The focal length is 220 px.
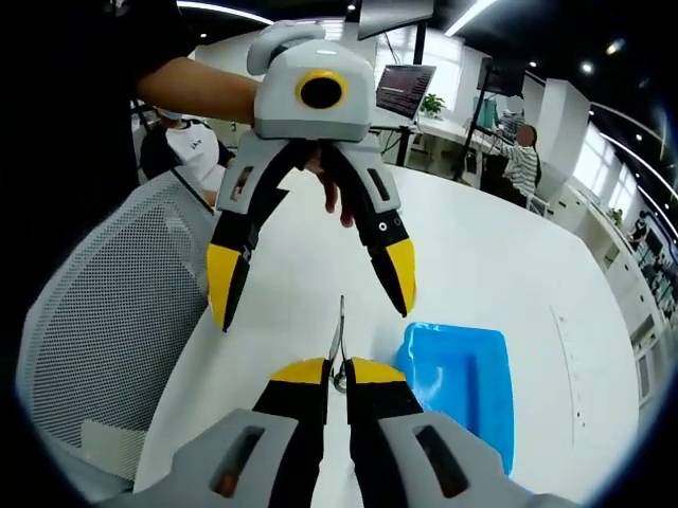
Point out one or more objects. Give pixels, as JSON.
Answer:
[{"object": "tweezers", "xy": [339, 323]}, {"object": "mesh chair", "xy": [117, 338]}]

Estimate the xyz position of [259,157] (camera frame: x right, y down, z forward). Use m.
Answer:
(-0.053, -0.066, 0.128)

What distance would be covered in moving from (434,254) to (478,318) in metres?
0.13

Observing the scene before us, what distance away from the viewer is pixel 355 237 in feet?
1.20

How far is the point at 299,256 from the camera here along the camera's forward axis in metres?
0.32

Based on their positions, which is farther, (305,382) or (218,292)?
(218,292)

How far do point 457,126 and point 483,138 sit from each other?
34.50 inches

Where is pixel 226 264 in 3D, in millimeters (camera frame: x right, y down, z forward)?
(-67, 3, 120)

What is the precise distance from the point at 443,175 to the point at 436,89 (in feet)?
6.38

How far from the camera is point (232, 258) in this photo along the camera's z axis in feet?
0.40

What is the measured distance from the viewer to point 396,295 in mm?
142

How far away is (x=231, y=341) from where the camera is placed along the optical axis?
0.22 meters

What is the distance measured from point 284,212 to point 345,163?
0.898ft

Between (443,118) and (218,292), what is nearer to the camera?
(218,292)

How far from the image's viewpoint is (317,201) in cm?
43.6

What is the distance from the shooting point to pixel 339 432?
0.536 feet

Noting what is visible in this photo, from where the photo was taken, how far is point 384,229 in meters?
0.14

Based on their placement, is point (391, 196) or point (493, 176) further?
point (493, 176)
